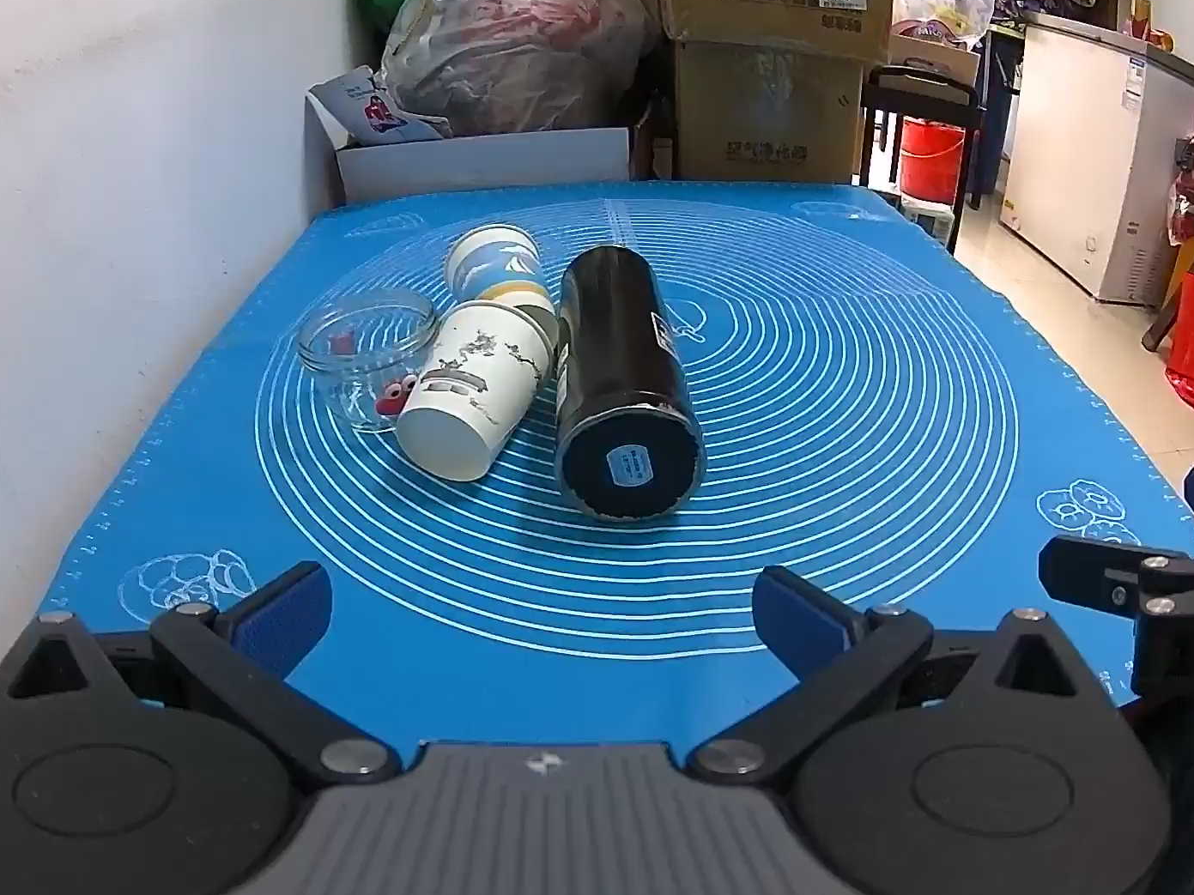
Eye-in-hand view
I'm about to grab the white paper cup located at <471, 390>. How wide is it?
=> 57 mm
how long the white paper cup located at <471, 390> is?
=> 99 mm
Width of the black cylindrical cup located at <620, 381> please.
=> 59 mm
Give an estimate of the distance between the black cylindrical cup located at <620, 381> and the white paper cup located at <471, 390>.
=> 74 mm
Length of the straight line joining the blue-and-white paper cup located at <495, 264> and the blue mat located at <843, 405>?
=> 237 mm
